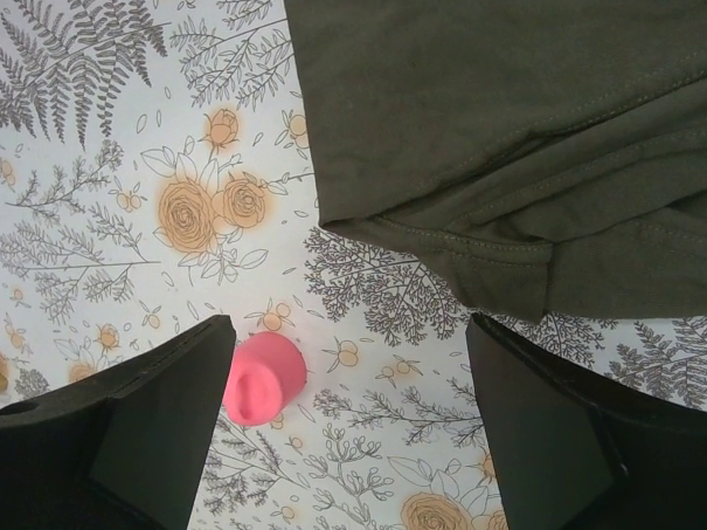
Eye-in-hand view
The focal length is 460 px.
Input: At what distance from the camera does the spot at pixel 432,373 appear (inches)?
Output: Somewhere near 9 inches.
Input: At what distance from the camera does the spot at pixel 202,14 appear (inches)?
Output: Somewhere near 9 inches.
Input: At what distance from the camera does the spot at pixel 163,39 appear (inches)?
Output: Somewhere near 9 inches.
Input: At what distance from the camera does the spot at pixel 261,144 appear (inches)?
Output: Somewhere near 9 inches.
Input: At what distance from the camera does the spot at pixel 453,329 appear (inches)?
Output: Somewhere near 9 inches.
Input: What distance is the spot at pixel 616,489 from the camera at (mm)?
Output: Close to 65 millimeters.
